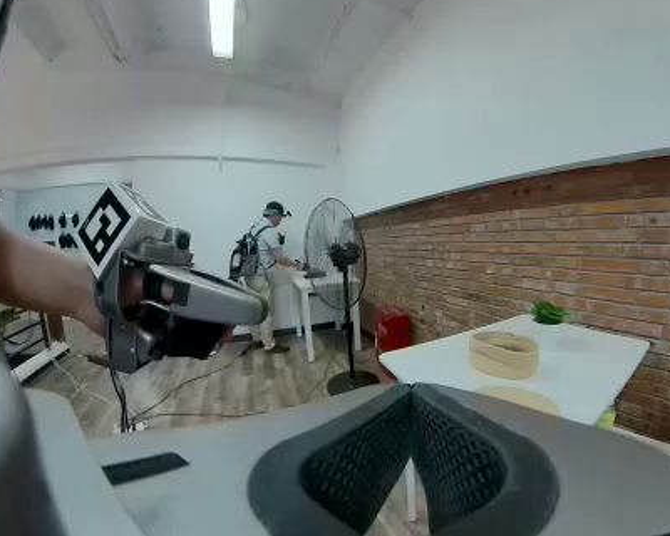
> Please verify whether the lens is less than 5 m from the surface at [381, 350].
Yes.
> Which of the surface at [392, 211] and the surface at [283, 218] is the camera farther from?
the surface at [283, 218]
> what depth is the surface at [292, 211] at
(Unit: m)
Close to 3.16 m.
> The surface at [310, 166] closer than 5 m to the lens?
Yes.
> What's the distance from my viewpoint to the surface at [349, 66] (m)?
2.45 m.
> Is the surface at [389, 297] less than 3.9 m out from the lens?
Yes.
